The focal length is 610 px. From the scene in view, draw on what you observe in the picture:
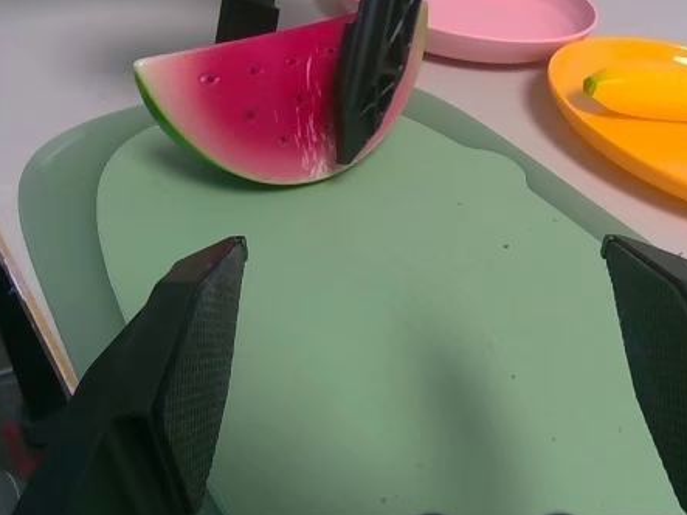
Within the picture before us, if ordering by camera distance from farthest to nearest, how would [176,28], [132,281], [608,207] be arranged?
1. [176,28]
2. [608,207]
3. [132,281]

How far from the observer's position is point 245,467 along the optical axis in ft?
0.55

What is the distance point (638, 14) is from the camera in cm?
48.5

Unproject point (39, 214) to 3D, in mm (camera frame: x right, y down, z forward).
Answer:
(-115, -16, 235)

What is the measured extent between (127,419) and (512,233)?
0.665 ft

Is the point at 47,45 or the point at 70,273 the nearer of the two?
the point at 70,273

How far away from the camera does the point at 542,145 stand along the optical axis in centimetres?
31.3

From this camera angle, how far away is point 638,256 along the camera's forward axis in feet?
0.36

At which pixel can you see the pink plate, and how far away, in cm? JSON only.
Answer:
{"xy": [486, 2], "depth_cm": 45.0}

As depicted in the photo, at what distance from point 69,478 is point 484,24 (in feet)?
1.37

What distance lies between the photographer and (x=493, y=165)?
293 millimetres

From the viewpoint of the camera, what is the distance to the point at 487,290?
22.7 cm

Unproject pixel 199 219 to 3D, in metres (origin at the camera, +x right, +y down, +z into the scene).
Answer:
(-0.056, -0.015, 0.242)

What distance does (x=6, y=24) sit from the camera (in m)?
0.35

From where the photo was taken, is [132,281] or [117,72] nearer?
[132,281]

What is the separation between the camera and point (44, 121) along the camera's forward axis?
11.14 inches

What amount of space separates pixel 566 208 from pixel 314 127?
120 millimetres

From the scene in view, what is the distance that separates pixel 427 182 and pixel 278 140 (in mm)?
71
